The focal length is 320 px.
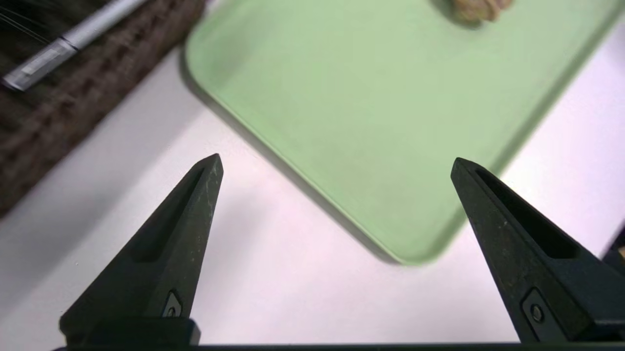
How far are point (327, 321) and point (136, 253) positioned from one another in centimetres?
21.5

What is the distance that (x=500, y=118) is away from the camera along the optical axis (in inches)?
11.41

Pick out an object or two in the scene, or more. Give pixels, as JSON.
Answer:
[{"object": "slim white pen", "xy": [68, 41]}]

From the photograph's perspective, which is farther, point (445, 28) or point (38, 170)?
point (445, 28)

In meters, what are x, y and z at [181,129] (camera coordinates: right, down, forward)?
(-0.102, -0.037, 0.246)

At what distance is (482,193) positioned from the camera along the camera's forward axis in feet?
0.330

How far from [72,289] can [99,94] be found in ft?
0.499

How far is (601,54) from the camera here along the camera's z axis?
1.029 feet

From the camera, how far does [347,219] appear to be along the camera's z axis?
10.42 inches

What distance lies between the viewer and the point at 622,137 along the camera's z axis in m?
0.315

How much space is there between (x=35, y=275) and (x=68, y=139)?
0.109 metres

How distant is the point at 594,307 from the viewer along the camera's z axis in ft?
0.207

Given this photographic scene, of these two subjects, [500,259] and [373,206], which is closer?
[500,259]

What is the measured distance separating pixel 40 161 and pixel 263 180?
143 millimetres

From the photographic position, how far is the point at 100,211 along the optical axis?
0.767 feet

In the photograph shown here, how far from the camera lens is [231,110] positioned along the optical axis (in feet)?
0.806

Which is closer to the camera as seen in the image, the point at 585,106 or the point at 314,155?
the point at 314,155

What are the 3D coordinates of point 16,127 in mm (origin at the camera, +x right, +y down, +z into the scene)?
(-129, -22, 137)
